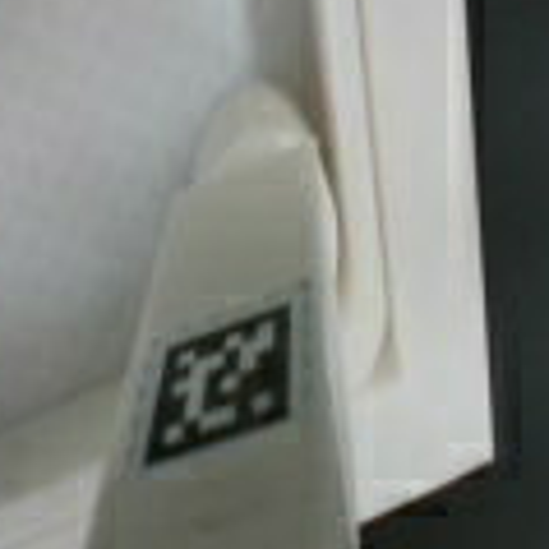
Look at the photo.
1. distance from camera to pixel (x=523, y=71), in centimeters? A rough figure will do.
~19 cm
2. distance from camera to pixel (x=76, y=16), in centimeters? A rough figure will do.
~18 cm
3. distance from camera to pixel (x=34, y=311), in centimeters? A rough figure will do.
~19 cm
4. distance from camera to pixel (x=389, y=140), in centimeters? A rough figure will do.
~16 cm
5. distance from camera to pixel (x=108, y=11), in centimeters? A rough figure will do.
~18 cm
